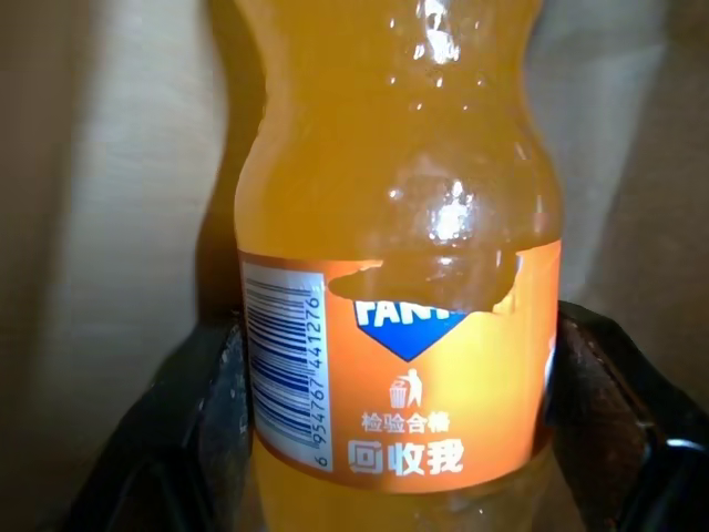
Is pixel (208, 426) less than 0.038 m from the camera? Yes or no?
no
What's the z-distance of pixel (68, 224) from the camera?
0.080 m
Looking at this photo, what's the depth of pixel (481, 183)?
0.069 m
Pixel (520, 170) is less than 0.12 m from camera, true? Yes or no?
yes
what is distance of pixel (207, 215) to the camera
0.096 m
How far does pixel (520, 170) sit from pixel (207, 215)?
0.064 m
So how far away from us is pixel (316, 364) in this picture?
0.068 m
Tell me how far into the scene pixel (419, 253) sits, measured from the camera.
0.065 m
